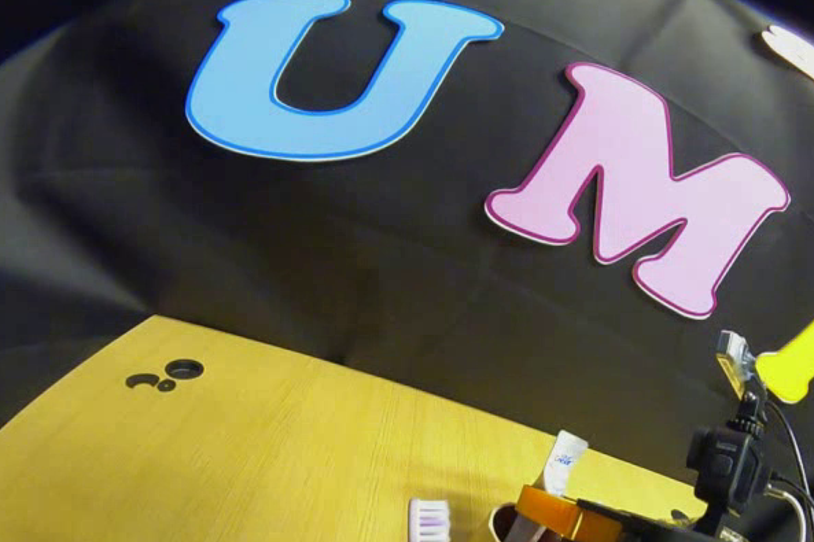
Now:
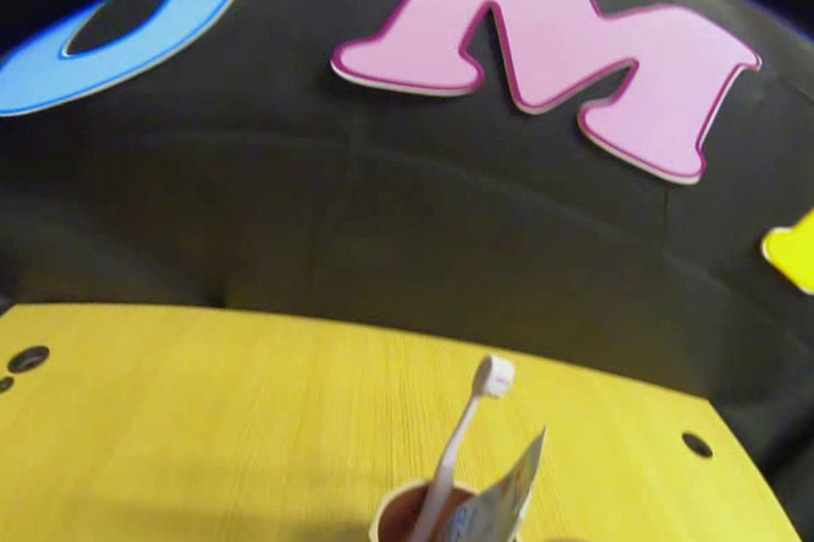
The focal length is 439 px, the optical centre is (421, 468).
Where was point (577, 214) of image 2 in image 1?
[617, 341]
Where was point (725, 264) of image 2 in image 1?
[721, 380]
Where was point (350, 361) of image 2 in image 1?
[438, 425]
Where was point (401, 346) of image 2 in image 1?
[472, 419]
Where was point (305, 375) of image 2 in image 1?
[407, 430]
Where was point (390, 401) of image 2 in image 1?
[466, 458]
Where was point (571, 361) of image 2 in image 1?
[592, 445]
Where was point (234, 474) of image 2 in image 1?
[364, 490]
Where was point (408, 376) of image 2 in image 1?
[477, 442]
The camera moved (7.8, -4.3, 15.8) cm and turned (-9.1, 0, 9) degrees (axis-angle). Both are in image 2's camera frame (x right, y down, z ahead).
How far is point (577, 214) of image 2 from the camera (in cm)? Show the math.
In image 1: (617, 341)
Lens distortion: too large to triangulate
Depth ≈ 33.7 cm
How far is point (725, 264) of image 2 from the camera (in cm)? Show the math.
In image 1: (721, 380)
Lens distortion: too large to triangulate
Depth ≈ 36.5 cm
